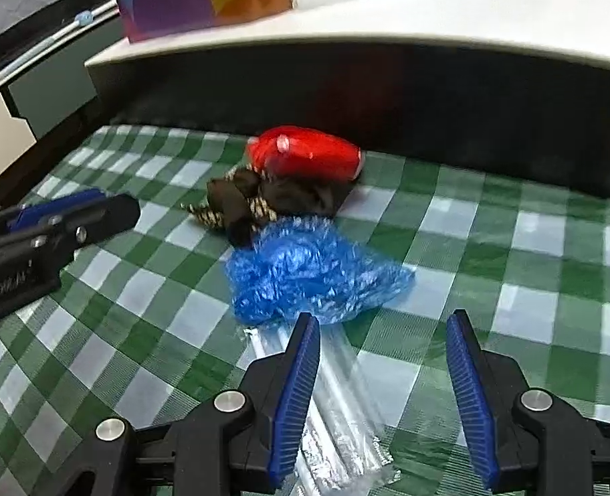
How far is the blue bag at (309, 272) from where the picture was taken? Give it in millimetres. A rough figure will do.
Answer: 209
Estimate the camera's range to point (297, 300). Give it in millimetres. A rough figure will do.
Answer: 203
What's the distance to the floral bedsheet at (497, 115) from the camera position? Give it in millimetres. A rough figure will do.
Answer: not in this picture
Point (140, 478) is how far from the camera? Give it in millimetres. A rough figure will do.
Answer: 72
